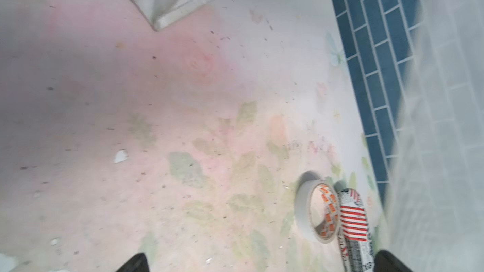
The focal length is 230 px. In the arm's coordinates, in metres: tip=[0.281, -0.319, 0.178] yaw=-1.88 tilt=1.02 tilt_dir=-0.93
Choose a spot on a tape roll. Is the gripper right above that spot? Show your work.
Tape roll: at (317, 210)
Where the gripper would land: (138, 225)
Error right in the image ≈ 0.286 m
Error up in the image ≈ 0.002 m
Image right, in the arm's axes = (cos(yaw), sin(yaw)) = (cos(-1.88), sin(-1.88)) = (-0.304, -0.953)
Image up, in the arm's axes = (-sin(yaw), cos(yaw)) = (0.953, -0.304)
Move = error right × image right + error up × image up = 0.286 × (-0.304, -0.953) + 0.002 × (0.953, -0.304) = (-0.085, -0.273) m
Target = tip + move = (0.281, -0.319) + (-0.085, -0.273) = (0.196, -0.592) m
Length of the move = √((-0.085)² + (-0.273)²) = 0.286 m
Lined up (within 0.02 m)? 0.286 ≥ 0.02, so no
